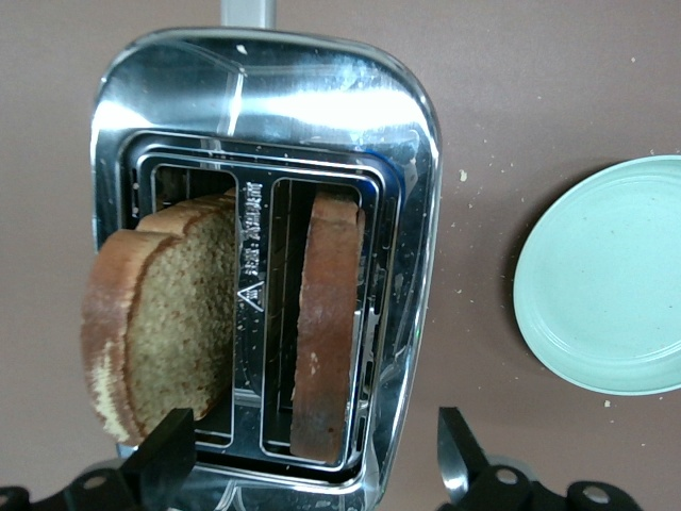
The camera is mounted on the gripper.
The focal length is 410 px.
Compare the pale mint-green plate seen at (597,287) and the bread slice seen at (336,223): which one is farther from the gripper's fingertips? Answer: The pale mint-green plate
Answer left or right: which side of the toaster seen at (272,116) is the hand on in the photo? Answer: Right
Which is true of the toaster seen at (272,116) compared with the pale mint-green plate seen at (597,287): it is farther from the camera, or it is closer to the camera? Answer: Closer
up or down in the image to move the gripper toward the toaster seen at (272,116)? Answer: Up
